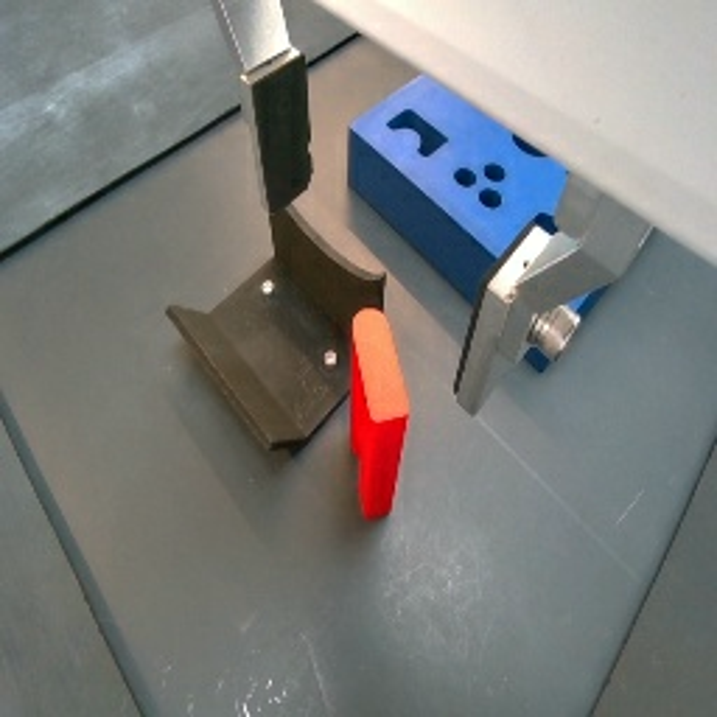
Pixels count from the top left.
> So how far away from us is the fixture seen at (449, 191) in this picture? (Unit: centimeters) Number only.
35.8
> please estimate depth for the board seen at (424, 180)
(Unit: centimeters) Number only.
36.3
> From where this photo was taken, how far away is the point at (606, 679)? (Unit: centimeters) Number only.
25.3
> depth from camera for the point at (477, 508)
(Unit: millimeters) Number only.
295
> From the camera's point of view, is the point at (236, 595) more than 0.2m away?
Yes.
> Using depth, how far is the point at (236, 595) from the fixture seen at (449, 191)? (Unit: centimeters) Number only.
27.6
